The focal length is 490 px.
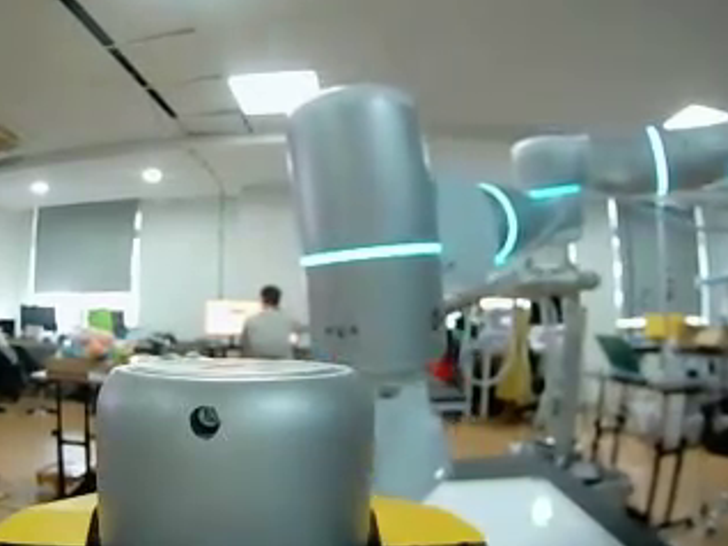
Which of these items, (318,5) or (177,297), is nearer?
(318,5)

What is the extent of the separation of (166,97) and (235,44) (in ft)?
2.88

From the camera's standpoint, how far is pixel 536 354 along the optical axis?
4413 millimetres

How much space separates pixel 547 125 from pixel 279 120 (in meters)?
2.35

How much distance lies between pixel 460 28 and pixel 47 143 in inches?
140.12

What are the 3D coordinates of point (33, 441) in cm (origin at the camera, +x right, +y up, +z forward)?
(-245.9, -131.2, 292.1)

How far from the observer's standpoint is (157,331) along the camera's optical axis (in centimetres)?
464.8

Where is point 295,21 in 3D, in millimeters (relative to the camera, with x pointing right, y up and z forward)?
(-320, 1428, 2487)

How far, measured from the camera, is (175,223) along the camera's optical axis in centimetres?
483.1

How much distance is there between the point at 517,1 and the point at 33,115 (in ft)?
11.50

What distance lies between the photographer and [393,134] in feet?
1.02

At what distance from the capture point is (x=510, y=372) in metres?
4.21

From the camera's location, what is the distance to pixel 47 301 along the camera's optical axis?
4543mm

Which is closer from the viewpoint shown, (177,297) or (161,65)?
(161,65)

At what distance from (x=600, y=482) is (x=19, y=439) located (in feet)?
12.67

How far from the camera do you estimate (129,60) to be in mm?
2600

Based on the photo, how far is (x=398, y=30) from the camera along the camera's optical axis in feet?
8.66

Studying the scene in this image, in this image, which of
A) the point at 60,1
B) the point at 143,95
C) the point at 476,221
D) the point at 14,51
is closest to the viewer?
the point at 476,221

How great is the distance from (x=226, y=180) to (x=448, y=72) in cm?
268.2

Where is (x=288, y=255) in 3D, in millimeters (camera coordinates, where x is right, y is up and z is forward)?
(-768, 175, 4922)

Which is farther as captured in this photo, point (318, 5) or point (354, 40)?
point (354, 40)

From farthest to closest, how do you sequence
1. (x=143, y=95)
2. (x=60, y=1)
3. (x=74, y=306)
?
(x=74, y=306), (x=143, y=95), (x=60, y=1)

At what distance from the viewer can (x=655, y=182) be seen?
684mm
